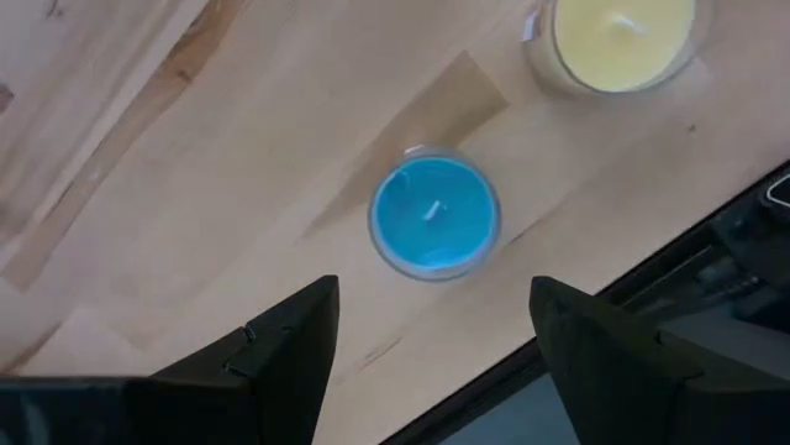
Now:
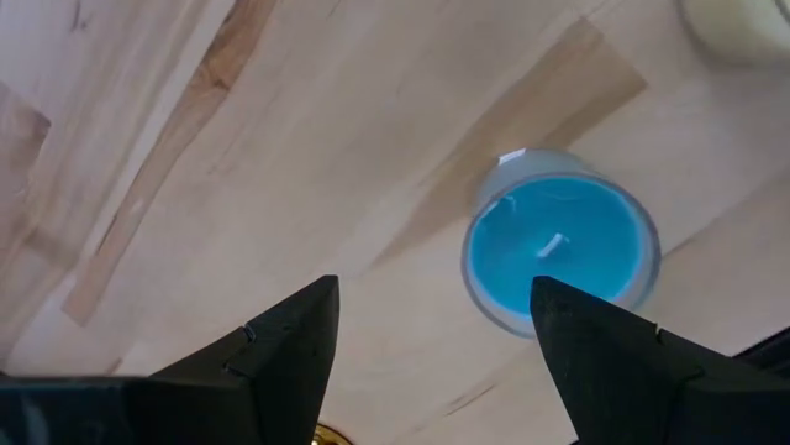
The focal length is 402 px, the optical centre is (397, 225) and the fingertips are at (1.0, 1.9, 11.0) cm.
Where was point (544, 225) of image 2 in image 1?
[428, 195]
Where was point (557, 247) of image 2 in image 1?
[436, 212]
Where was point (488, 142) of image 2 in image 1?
[396, 139]
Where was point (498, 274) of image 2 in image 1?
[397, 232]
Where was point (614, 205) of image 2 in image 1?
[474, 182]
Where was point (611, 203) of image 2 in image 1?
[472, 180]
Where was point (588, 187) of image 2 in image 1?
[457, 168]
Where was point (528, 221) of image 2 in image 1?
[417, 192]
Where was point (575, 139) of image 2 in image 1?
[463, 139]
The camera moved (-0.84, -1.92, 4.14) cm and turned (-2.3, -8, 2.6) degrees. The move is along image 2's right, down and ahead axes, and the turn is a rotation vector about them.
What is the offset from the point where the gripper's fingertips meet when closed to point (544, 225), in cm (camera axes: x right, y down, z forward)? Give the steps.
Same point in image 1: (428, 195)
Lens distortion: small
With the camera's turn undone = (428, 195) rotated by (2.3, 8, -2.6) degrees = (484, 175)
Disparity in x = 484 - 544 = -60 px
Pixels from centre = 484 - 397 = 87 px
Depth = (focal length · move right - pixels from centre · move ahead) / disparity = (402 · (-0.84) - 87 · 4.14) / (-60) = (-337.68 - 360.18) / (-60) = -697.86 / (-60) = 11.6 cm
Right of the camera = (x - centre x) · depth / focal length = (544 - 397) · 11.6 / 402 = 4.2 cm
Down from the camera = (y - centre y) · depth / focal length = (225 - 225) · 11.6 / 402 = 0.0 cm
From the fingertips = (right, down, depth) - fingertips = (4.2, 0.0, 11.6) - (1.0, 1.9, 11.0) = (3.2, -1.9, 0.6) cm
Would closing now pinch that exact spot? maybe
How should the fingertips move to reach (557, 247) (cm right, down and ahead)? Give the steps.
Same point in image 1: (436, 212)
Lens distortion: small
With the camera's turn undone = (436, 212) rotated by (2.3, 8, -2.6) degrees = (493, 192)
Disparity in x = 493 - 557 = -64 px
Pixels from centre = 493 - 397 = 96 px
Depth = (focal length · move right - pixels from centre · move ahead) / disparity = (402 · (-0.84) - 96 · 4.14) / (-64) = (-337.68 - 397.44) / (-64) = -735.12 / (-64) = 11.5 cm
Right of the camera = (x - centre x) · depth / focal length = (557 - 397) · 11.5 / 402 = 4.6 cm
Down from the camera = (y - centre y) · depth / focal length = (247 - 225) · 11.5 / 402 = 0.6 cm
From the fingertips = (right, down, depth) - fingertips = (4.6, 0.6, 11.5) - (1.0, 1.9, 11.0) = (3.6, -1.3, 0.5) cm
Would closing now pinch that exact spot? maybe
